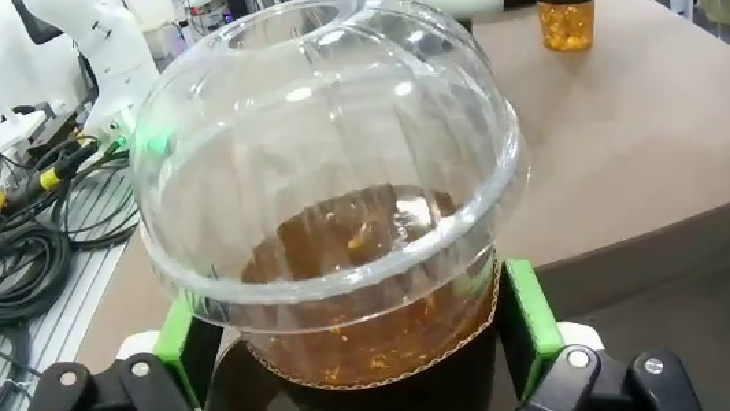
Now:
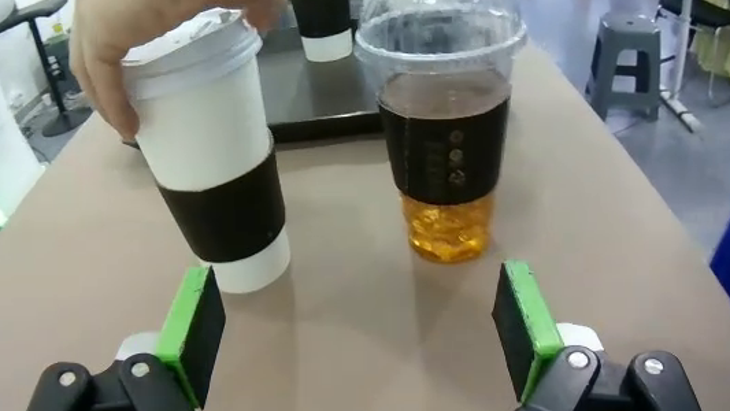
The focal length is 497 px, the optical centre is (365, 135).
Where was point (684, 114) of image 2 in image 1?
hidden
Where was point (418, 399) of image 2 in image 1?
[586, 98]
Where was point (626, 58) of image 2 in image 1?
hidden
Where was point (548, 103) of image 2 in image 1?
out of view
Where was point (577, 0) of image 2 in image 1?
out of view
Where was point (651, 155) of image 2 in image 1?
hidden
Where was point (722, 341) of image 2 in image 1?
out of view
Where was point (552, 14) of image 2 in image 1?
out of view
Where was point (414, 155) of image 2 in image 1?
out of view
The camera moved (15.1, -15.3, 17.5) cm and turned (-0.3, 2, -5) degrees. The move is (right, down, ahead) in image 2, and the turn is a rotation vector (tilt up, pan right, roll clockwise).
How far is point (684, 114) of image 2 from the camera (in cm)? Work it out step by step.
In image 1: hidden, so can't triangulate
Depth by eye ~ 192.3 cm
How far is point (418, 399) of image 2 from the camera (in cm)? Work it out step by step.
In image 1: (586, 98)
Lens distortion: too large to triangulate
Depth by eye ~ 23.0 cm
